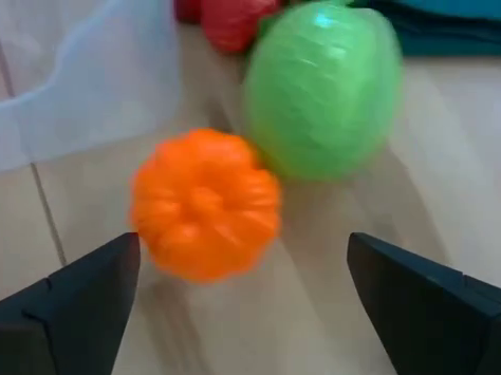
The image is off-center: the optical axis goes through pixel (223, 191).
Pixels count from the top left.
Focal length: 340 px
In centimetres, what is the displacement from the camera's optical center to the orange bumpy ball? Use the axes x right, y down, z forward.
(-0.5, 0.5, 10.5)
